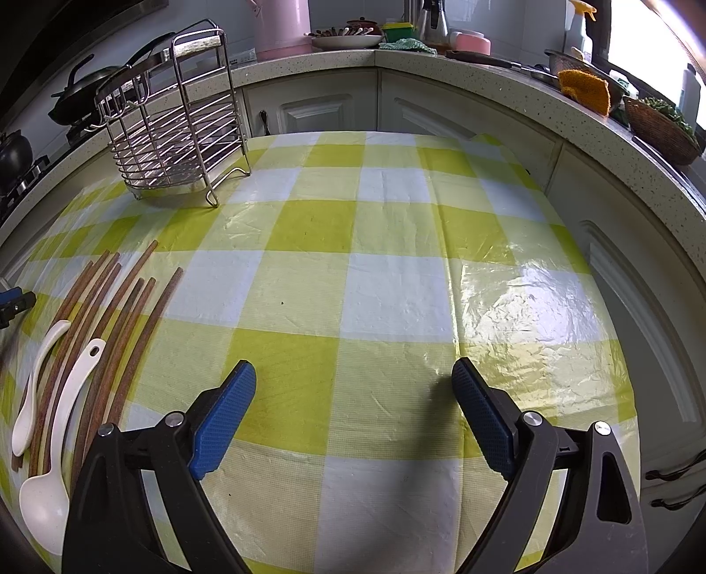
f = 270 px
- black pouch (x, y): not in frame
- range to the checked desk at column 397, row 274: 156 millimetres
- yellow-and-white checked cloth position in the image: column 353, row 274
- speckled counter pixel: column 485, row 74
